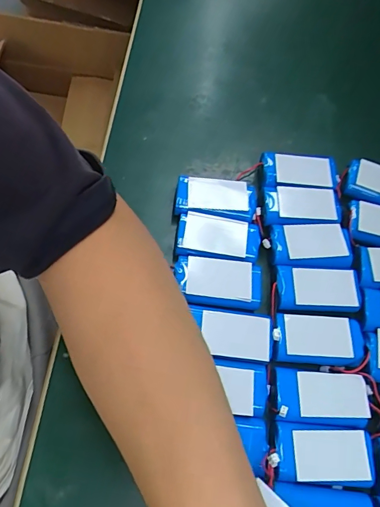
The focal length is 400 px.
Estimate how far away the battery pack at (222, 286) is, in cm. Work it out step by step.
Opposite edges: (175, 278), (262, 288)
Actual size ≈ 6.7 cm
Size in pixels = √((262 - 175)² + (288 - 278)²) = 88 px
Distance = focal length · actual size / size in pixels = 400 · 6.7 / 88 = 30.5 cm
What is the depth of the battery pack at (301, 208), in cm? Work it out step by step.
Opposite edges: (262, 207), (339, 204)
Actual size ≈ 6.6 cm
Size in pixels = √((339 - 262)² + (207 - 204)²) = 77 px
Distance = focal length · actual size / size in pixels = 400 · 6.6 / 77 = 34.3 cm
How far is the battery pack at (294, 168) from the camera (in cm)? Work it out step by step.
Opposite edges: (261, 169), (336, 171)
Actual size ≈ 6.7 cm
Size in pixels = √((336 - 261)² + (171 - 169)²) = 75 px
Distance = focal length · actual size / size in pixels = 400 · 6.7 / 75 = 35.7 cm
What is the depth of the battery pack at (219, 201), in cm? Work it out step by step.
Opposite edges: (174, 195), (256, 203)
Actual size ≈ 6.9 cm
Size in pixels = √((256 - 174)² + (203 - 195)²) = 82 px
Distance = focal length · actual size / size in pixels = 400 · 6.9 / 82 = 33.7 cm
